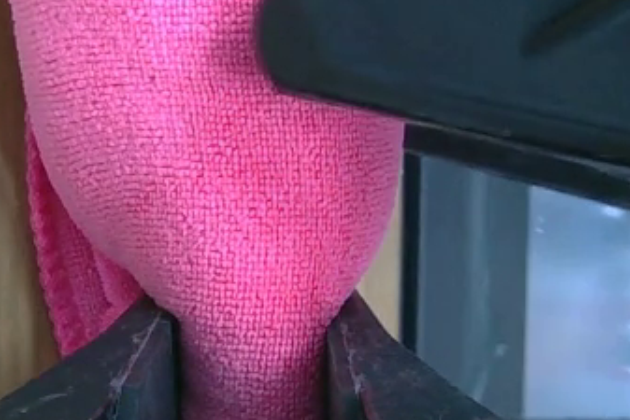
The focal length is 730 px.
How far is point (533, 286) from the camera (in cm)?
39.5
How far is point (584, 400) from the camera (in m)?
0.508
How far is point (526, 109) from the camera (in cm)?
7.9
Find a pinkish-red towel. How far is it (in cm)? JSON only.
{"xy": [206, 189], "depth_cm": 10.7}
